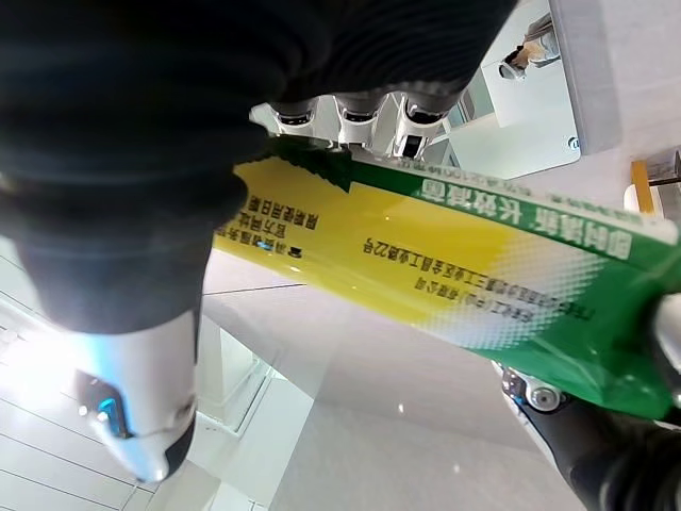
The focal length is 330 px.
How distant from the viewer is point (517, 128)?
48.4cm

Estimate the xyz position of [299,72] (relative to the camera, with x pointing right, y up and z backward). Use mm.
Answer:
(-6, 43, -73)

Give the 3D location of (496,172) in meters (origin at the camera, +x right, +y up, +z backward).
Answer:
(0.275, 0.158, -0.542)

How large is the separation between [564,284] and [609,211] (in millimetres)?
33

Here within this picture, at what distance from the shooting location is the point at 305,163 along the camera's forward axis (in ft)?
0.39

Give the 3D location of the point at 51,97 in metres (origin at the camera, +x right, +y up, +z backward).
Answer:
(-0.036, 0.023, -0.044)

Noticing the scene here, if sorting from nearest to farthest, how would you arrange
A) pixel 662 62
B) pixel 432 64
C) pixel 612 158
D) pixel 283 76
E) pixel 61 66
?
pixel 61 66
pixel 283 76
pixel 432 64
pixel 662 62
pixel 612 158

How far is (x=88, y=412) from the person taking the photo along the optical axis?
0.07m

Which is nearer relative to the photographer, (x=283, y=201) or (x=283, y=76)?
(x=283, y=76)

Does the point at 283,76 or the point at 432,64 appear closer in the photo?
the point at 283,76

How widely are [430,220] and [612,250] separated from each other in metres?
0.06

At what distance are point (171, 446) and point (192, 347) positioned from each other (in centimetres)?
2.7

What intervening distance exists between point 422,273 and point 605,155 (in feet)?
1.74

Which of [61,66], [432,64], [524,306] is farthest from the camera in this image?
[524,306]

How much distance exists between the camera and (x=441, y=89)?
0.10 metres

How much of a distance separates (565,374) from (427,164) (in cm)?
8.2

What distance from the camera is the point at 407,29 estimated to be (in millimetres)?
77

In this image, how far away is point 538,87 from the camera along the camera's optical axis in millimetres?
437

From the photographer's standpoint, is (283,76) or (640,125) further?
(640,125)

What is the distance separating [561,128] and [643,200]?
138 mm

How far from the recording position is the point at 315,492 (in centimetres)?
165.1

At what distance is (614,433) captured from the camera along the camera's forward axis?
0.20m

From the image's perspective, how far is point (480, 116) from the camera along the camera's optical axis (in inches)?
19.33
